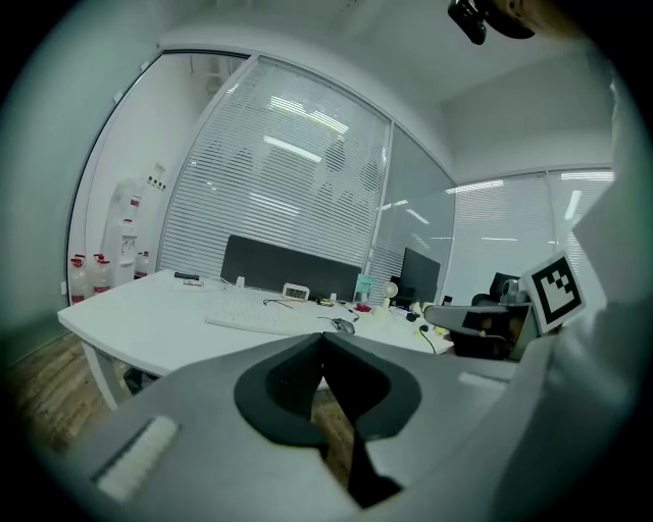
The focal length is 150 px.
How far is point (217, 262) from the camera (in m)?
0.70
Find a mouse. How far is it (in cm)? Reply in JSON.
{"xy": [341, 325], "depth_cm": 54.6}
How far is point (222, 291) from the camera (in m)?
0.60
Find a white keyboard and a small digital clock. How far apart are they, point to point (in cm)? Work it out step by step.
White keyboard: at (241, 310), depth ≈ 43.9 cm
Small digital clock: at (291, 291), depth ≈ 77.6 cm
Gap in the image plane ≈ 9.2 cm
Depth gap = 77.6 - 43.9 = 33.7 cm
Distance = √(gap in the image plane² + depth gap²) = √(9.2² + 33.7²) = 34.9 cm
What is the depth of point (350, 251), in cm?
102.9
